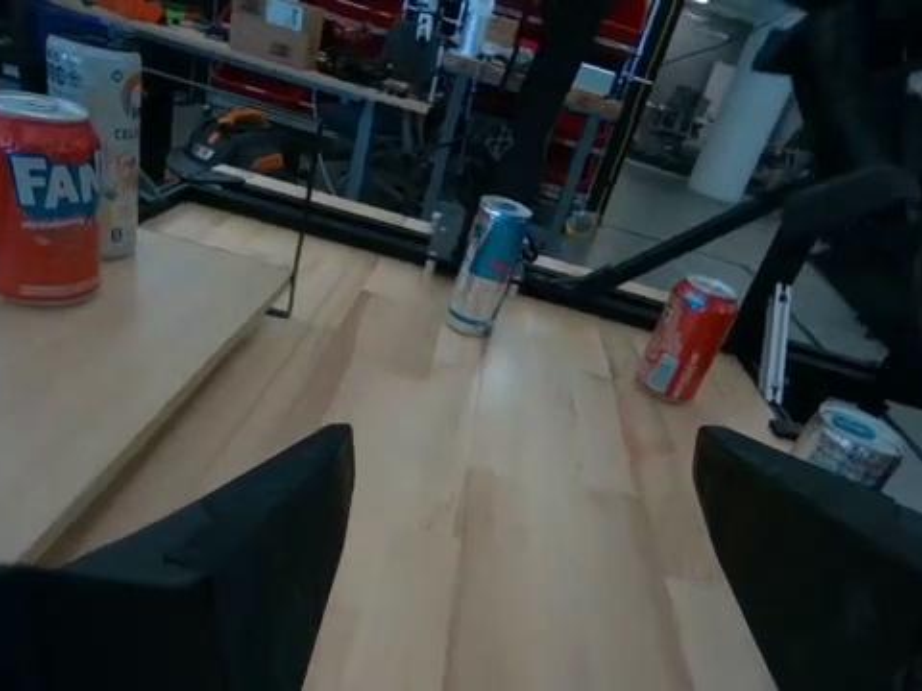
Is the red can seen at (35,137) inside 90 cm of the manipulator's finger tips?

Yep.

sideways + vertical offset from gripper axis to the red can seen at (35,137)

26.4 cm left / 5.1 cm up.

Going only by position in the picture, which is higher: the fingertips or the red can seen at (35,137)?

The red can seen at (35,137).

